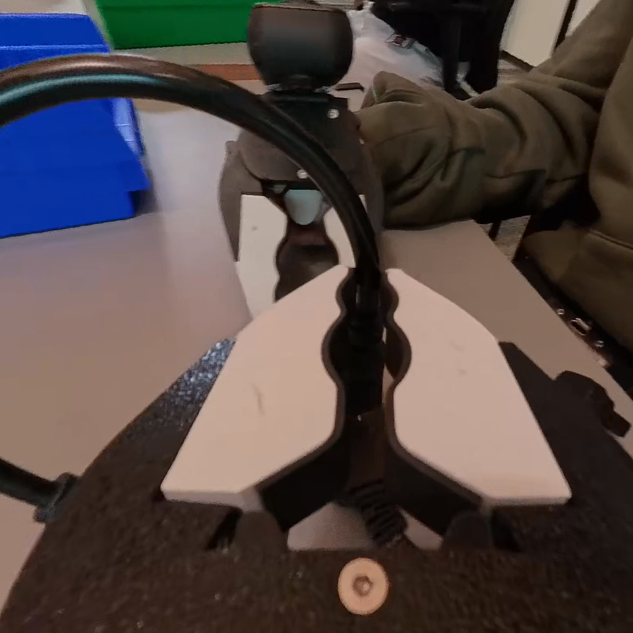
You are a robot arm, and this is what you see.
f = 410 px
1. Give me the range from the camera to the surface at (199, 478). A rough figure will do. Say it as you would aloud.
seven centimetres
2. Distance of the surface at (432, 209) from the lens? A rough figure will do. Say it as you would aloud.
thirty-four centimetres
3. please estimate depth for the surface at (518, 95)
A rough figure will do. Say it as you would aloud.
thirty-six centimetres
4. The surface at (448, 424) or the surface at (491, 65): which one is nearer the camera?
the surface at (448, 424)
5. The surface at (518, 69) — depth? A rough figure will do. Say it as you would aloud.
three hundred fourteen centimetres
